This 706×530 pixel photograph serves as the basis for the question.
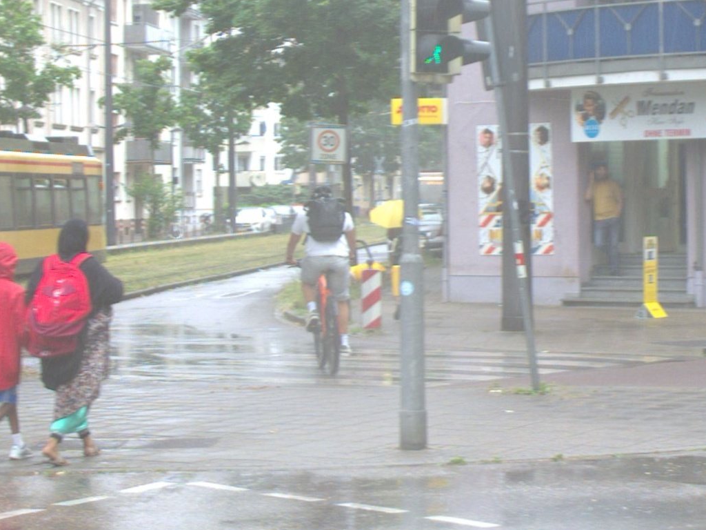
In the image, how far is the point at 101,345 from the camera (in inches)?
581

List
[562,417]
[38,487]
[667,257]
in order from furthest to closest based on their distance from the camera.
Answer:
[667,257], [562,417], [38,487]

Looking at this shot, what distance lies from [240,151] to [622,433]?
3.30 m

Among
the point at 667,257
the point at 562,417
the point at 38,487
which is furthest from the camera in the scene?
the point at 667,257

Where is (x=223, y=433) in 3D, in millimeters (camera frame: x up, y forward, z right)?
(-1183, 16704, -920)

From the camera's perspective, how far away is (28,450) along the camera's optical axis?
15.8 metres

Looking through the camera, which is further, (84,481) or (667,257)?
(667,257)

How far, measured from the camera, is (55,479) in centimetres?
1456

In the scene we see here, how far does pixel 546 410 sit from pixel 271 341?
324 cm

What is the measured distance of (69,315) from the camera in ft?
47.7

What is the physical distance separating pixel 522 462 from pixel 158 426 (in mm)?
3672

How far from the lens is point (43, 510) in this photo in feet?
39.9

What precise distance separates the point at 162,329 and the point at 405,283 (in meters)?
15.2

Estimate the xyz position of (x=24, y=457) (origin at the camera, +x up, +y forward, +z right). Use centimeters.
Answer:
(-121, 1497, -209)

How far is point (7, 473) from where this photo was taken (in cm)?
1447

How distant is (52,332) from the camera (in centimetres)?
1453

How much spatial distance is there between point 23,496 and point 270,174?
102 inches

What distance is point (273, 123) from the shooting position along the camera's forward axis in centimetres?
1520

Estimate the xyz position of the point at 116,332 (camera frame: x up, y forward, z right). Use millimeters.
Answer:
(-425, 14864, -1488)

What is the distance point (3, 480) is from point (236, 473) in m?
1.43

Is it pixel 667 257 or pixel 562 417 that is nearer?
pixel 562 417

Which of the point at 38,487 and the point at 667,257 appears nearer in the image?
the point at 38,487

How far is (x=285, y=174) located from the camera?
15.1 meters
